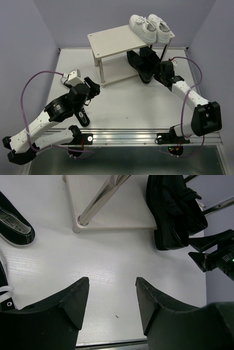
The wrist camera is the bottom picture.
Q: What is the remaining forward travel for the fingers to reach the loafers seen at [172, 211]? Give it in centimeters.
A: 33.1 cm.
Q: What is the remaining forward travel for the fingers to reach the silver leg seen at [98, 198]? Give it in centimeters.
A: 18.5 cm.
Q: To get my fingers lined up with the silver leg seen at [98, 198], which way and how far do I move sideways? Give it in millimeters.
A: Probably 30 mm to the left.
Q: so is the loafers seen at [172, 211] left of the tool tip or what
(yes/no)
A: no
